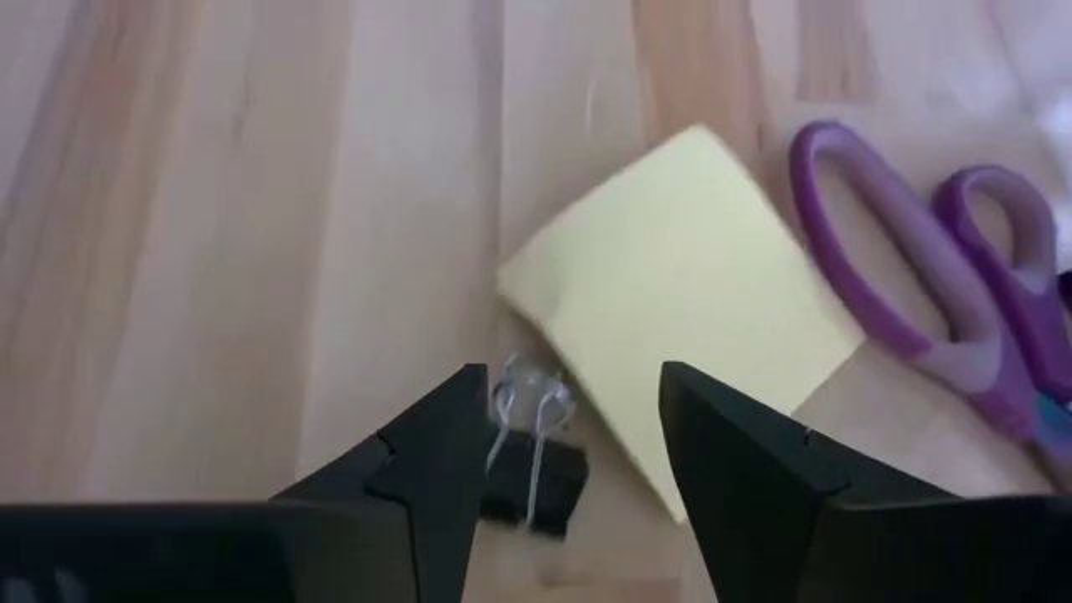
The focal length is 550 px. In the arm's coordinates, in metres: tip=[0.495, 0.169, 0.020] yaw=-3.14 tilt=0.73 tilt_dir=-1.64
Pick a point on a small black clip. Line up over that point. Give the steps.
Small black clip: at (535, 474)
Spot straight below the gripper: (569, 416)
Error right in the image ~ -0.008 m
Error up in the image ~ -0.014 m
Image right, in the arm's axes = (cos(yaw), sin(yaw)) = (cos(-3.14), sin(-3.14)) = (-1.000, -0.002)
Image up, in the arm's axes = (-sin(yaw), cos(yaw)) = (0.002, -1.000)
Move = error right * image right + error up * image up = -0.008 * (-1.000, -0.002) + (-0.014) * (0.002, -1.000) = (0.008, 0.014) m
New position = tip + move = (0.495, 0.169) + (0.008, 0.014) = (0.503, 0.183) m
Distance to move = sqrt(0.008**2 + 0.014**2) = 0.016 m
Already lined up (within 0.02 m)? 0.016 < 0.02, so yes
